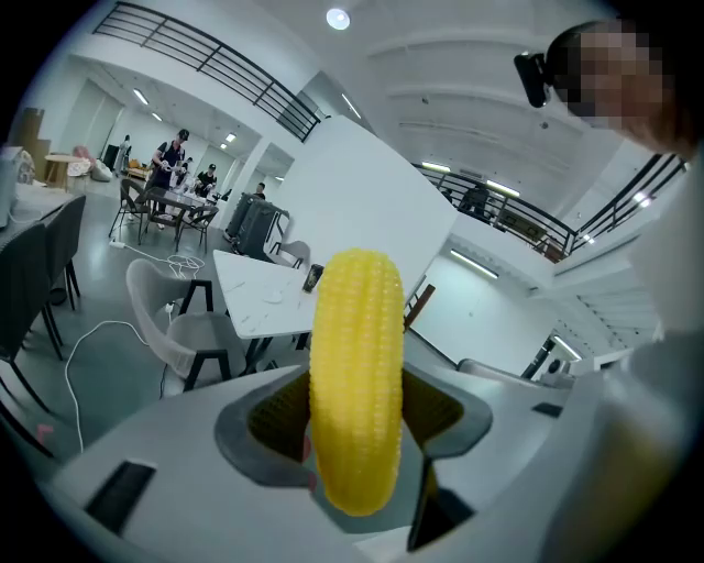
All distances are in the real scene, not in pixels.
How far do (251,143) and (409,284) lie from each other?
5916 mm

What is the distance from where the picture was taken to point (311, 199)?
2.764 metres

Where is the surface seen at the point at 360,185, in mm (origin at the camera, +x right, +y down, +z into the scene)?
(120, -1425, 2228)

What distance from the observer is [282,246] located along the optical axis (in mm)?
2492

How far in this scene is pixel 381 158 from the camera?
209.8cm

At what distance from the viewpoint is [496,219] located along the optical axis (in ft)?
7.968

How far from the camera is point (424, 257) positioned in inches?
64.98

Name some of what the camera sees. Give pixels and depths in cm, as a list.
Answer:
- corn cob [355, 378]: 7.8 cm

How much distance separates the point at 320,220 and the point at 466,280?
3.589 meters

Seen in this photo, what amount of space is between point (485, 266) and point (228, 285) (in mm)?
4168

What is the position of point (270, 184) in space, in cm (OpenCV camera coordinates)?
(-388.4, -466.6, 674.2)

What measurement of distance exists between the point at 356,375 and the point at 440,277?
14.600ft

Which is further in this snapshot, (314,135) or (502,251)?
(314,135)

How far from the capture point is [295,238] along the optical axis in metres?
2.842

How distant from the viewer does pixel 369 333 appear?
0.083m

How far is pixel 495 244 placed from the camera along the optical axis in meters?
2.349

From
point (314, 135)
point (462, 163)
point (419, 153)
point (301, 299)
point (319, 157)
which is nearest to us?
point (301, 299)

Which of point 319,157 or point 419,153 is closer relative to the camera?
point 319,157
